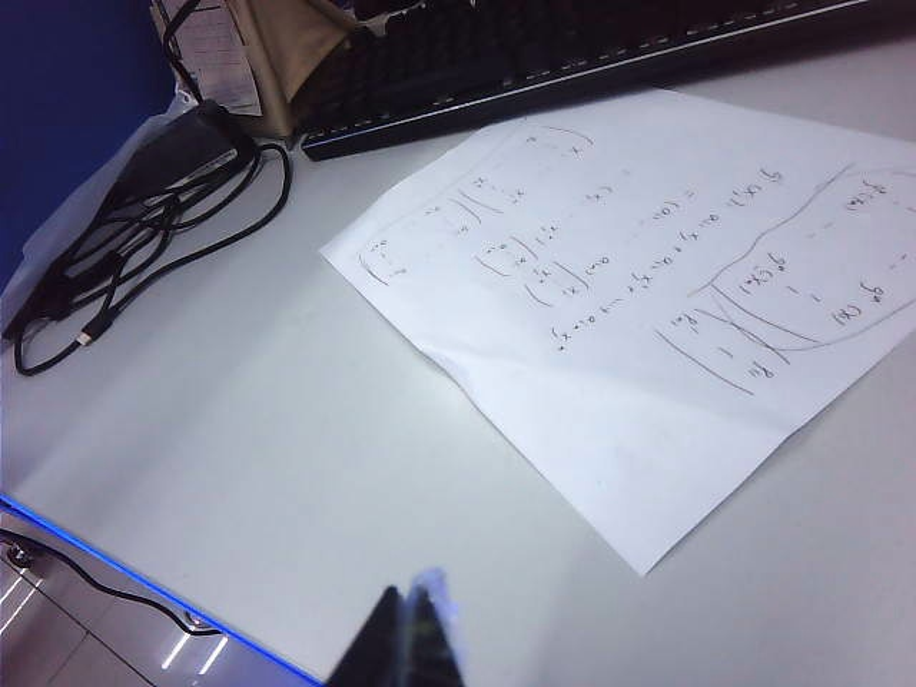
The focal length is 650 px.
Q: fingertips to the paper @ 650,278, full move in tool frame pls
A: 8.3 cm right, 4.0 cm down and 19.0 cm forward
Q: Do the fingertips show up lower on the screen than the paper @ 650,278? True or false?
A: True
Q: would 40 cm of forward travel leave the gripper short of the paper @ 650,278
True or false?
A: False
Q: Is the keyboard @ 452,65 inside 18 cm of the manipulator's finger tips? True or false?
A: False
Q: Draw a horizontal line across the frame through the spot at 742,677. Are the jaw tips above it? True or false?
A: True
